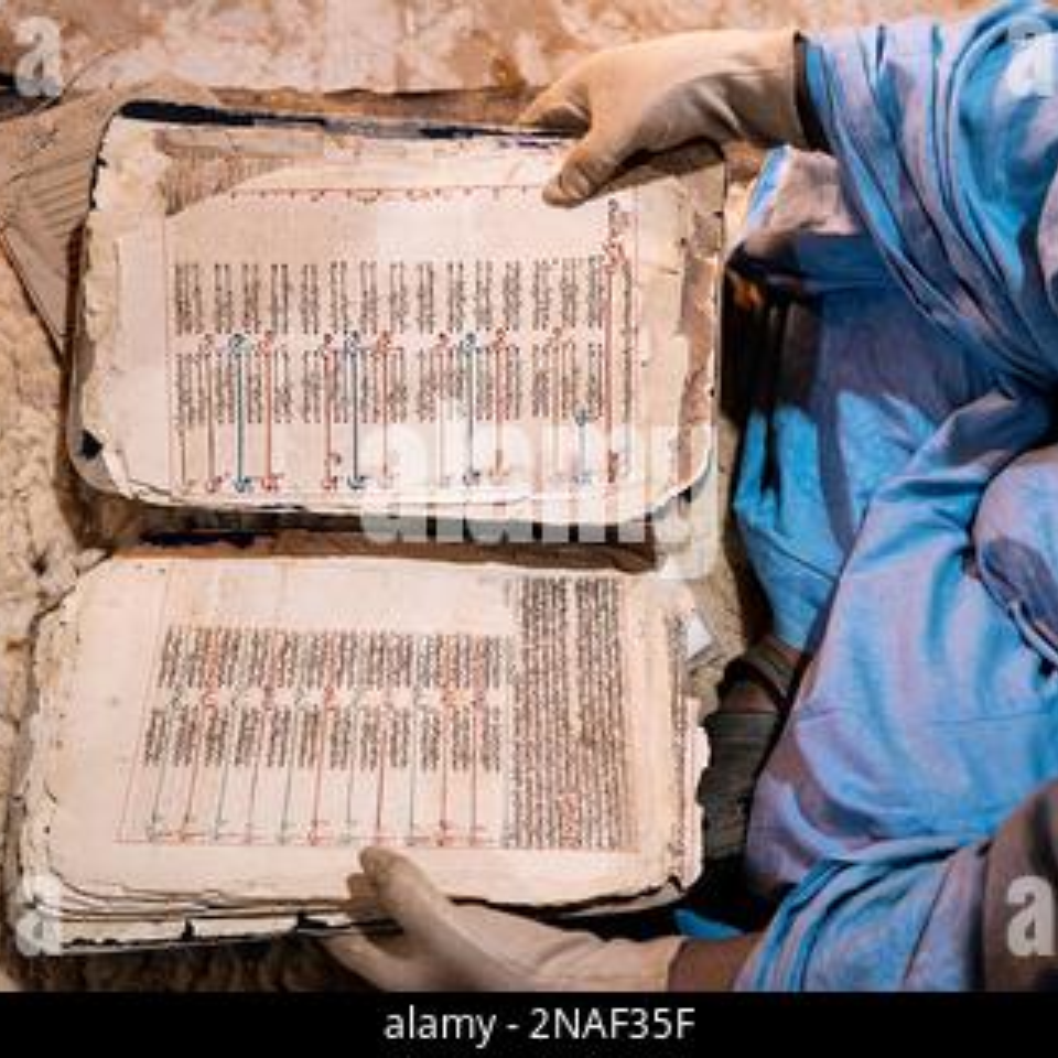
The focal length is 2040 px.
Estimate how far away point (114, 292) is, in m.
0.956
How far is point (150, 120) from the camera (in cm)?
97.8
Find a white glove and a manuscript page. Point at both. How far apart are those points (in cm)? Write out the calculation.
White glove: at (487, 943), depth ~ 87.9 cm
Manuscript page: at (352, 738), depth ~ 92.3 cm
Gap in the image plane ~ 10.5 cm
Depth gap = 92.3 - 87.9 = 4.4 cm
Distance = sqrt(gap in the image plane**2 + depth gap**2) = sqrt(10.5**2 + 4.4**2) = 11.4 cm
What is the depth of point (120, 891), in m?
0.892
